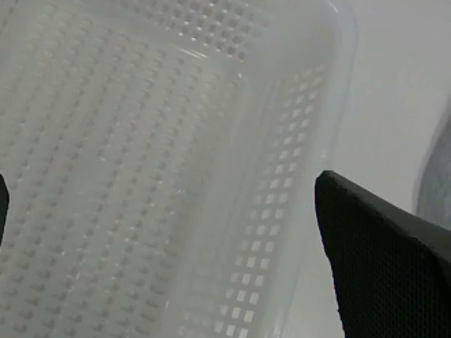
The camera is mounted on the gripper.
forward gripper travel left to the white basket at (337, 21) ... 0.196 metres
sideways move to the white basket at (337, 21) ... 0.120 metres right
